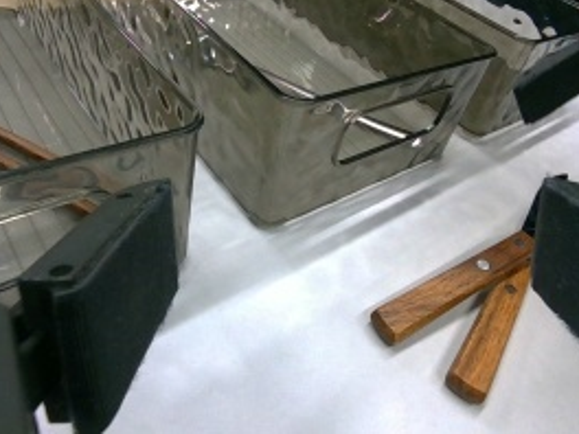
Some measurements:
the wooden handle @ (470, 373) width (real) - 1.4 cm.
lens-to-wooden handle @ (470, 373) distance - 18.7 cm.
